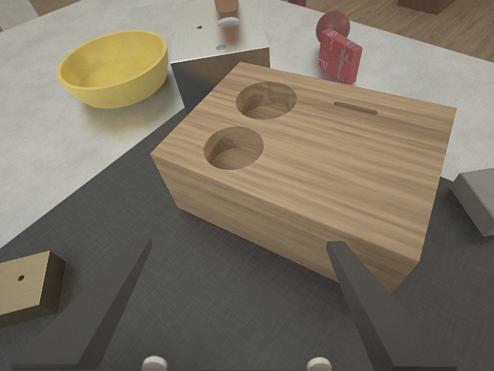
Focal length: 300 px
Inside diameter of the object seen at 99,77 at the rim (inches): 4.7
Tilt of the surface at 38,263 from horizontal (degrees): 0
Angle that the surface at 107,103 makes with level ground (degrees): 67
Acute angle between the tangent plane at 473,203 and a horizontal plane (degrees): 90
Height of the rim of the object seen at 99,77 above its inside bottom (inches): 1.1
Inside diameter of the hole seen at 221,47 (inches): 0.4
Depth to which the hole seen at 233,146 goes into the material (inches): 0.8
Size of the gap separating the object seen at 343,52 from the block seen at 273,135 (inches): 3.6
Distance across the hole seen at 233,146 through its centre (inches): 1.5
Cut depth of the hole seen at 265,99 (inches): 0.9
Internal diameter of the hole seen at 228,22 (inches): 0.9
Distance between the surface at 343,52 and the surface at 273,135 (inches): 6.7
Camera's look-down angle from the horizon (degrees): 52
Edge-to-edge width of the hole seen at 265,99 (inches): 1.7
